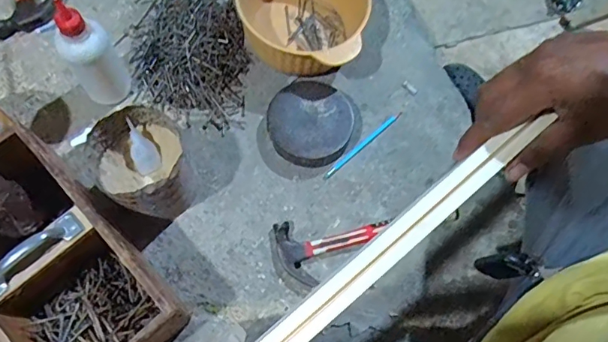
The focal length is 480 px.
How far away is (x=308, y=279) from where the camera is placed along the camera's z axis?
0.719 m

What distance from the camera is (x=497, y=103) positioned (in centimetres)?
33.3

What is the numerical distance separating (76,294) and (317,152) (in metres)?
0.394

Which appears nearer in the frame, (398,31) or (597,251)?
(597,251)

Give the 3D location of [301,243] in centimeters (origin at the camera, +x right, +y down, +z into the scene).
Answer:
(-0.4, 11.0, 73.7)

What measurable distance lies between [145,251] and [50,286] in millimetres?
132

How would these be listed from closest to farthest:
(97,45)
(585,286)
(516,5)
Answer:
(585,286)
(97,45)
(516,5)

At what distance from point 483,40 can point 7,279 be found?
1148 millimetres

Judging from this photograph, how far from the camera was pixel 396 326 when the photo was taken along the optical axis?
71.2 centimetres

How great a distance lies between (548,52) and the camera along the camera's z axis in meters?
0.310

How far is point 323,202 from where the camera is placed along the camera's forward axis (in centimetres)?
76.3

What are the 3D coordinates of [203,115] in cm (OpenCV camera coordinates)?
(-16.7, -9.2, 80.4)

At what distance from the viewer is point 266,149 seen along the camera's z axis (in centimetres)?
78.8

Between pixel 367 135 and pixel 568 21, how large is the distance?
81.3 centimetres

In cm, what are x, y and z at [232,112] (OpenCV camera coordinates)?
(-12.0, -9.7, 80.6)

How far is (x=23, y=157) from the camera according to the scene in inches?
25.70

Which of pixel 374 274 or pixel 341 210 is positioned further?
pixel 341 210

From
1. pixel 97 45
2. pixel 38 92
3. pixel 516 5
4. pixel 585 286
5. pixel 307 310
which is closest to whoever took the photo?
pixel 307 310

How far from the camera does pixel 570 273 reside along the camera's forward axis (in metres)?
0.432

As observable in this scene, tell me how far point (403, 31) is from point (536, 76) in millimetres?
607

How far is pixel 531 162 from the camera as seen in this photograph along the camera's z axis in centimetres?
34.3

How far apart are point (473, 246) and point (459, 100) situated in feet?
0.823

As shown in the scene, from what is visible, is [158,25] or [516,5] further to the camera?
[516,5]
